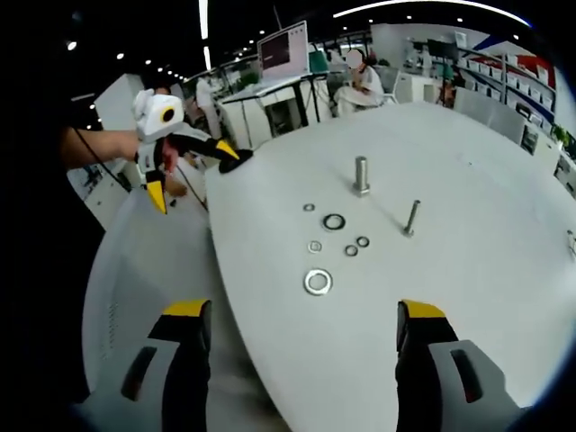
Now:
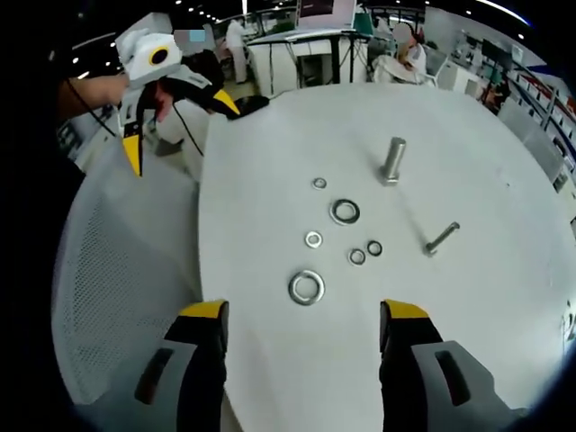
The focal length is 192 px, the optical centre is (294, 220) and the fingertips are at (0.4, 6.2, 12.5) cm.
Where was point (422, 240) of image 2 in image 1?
[400, 227]
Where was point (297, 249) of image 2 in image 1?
[303, 257]
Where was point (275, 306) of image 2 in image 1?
[294, 303]
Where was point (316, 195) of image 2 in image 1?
[308, 216]
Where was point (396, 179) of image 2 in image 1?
[368, 189]
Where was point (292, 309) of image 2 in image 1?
[308, 301]
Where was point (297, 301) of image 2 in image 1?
[312, 293]
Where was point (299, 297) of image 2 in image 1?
[313, 290]
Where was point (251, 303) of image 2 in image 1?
[275, 307]
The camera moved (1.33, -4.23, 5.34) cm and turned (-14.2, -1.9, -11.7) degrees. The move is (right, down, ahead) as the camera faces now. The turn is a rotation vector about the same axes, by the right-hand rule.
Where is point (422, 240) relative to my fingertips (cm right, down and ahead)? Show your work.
In image 1: (400, 227)
Lens distortion: noticeable, but triangulation still works here
With the camera's turn undone = (400, 227) rotated by (14.2, 1.9, 11.7) degrees = (410, 202)
Parallax in y = 202 - 240 = -38 px
Pixels from centre = 202 - 220 = -18 px
Depth = (focal length * move down - pixels from centre * move ahead) / parallax = (192 * (-4.23) - (-18) * 5.34) / (-38) = (-812.16 - (-96.12)) / (-38) = -716.04 / (-38) = 18.8 cm
Right of the camera ≈ 15.0 cm
Down from the camera ≈ 2.4 cm
From the fingertips = (right, down, depth) - fingertips = (15.0, 2.4, 18.8) - (0.4, 6.2, 12.5) = (14.6, -3.8, 6.3) cm
Between the fingers? no
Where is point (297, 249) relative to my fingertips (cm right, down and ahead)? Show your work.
In image 1: (303, 257)
Lens distortion: small
With the camera's turn undone = (303, 257) rotated by (14.2, 1.9, 11.7) degrees = (306, 211)
Parallax in y = 211 - 249 = -38 px
Pixels from centre = 211 - 220 = -9 px
Depth = (focal length * move down - pixels from centre * move ahead) / parallax = (192 * (-4.23) - (-9) * 5.34) / (-38) = (-812.16 - (-48.06)) / (-38) = -764.1 / (-38) = 20.1 cm
Right of the camera = (x - centre x) * depth / focal length = (297 - 294) * 20.1 / 192 = 0.3 cm
Down from the camera = (y - centre y) * depth / focal length = (249 - 220) * 20.1 / 192 = 3.0 cm
From the fingertips = (right, down, depth) - fingertips = (0.3, 3.0, 20.1) - (0.4, 6.2, 12.5) = (-0.1, -3.2, 7.6) cm
Between the fingers? no
